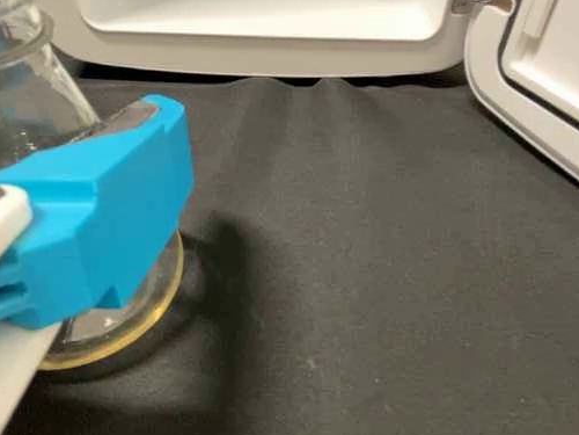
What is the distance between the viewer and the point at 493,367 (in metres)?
0.183

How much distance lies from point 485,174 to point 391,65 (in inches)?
3.78

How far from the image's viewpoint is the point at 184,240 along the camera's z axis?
0.221 meters

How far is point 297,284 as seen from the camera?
0.206 metres

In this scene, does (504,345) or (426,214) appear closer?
(504,345)

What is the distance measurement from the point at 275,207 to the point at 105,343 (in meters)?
0.100

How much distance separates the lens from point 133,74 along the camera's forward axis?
31.8cm

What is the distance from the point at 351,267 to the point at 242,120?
11.9 cm

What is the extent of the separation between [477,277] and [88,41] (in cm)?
25.1

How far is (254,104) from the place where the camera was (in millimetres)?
299

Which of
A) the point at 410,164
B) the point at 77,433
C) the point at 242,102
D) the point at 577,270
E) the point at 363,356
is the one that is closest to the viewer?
the point at 77,433

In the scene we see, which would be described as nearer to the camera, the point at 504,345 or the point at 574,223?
the point at 504,345

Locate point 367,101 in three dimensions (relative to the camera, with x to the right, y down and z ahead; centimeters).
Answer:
(4.7, -7.0, 30.5)

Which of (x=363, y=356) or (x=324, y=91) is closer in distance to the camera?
(x=363, y=356)

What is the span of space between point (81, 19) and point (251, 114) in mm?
111

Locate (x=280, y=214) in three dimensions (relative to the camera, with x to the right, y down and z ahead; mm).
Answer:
(-4, -2, 234)

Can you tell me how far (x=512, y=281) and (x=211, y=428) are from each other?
13.4cm

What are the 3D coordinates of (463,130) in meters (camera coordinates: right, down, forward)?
(0.099, -0.049, 0.288)

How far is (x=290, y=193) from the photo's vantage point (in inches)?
9.65

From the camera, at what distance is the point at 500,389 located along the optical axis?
17.7 cm

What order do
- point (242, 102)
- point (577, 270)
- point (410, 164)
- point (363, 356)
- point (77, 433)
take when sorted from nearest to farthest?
point (77, 433), point (363, 356), point (577, 270), point (410, 164), point (242, 102)

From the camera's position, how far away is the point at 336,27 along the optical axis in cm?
31.1

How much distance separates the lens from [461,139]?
28.1 centimetres
